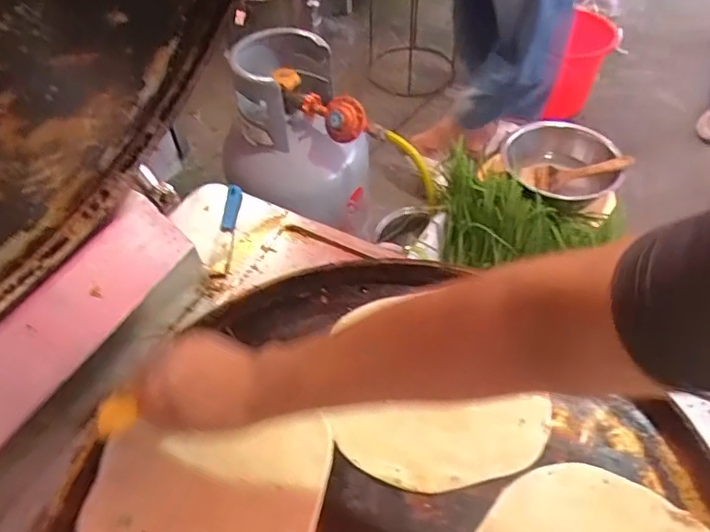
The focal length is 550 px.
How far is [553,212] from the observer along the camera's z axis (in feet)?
3.293

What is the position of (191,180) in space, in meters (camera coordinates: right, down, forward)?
(-0.542, -0.284, 1.821)

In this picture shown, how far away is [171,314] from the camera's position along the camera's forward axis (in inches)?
25.25

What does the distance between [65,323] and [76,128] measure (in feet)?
0.692

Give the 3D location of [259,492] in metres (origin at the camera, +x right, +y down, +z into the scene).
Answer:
(-0.086, 0.206, 0.499)

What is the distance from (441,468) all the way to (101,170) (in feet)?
1.362

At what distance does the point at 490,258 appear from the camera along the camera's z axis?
1.054m

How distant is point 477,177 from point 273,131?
0.397 m

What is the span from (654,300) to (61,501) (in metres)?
0.488

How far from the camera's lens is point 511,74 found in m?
1.347

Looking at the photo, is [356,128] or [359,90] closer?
[356,128]

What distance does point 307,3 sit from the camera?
1887 millimetres

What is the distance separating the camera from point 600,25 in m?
1.979

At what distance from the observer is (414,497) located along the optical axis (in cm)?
49.9

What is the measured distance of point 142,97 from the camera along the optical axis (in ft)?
1.571

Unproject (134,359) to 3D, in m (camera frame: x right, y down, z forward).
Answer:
(-0.245, 0.103, 0.609)

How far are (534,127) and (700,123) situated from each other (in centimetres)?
110.4

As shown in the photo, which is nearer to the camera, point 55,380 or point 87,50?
point 87,50

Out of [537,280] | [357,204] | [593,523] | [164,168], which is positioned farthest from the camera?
[164,168]

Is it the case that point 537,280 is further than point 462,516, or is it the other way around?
point 462,516

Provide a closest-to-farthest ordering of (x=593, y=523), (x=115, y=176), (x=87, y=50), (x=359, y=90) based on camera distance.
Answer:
(x=87, y=50) < (x=593, y=523) < (x=115, y=176) < (x=359, y=90)

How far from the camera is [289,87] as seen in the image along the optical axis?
1.032 meters

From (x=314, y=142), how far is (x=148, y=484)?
29.05 inches
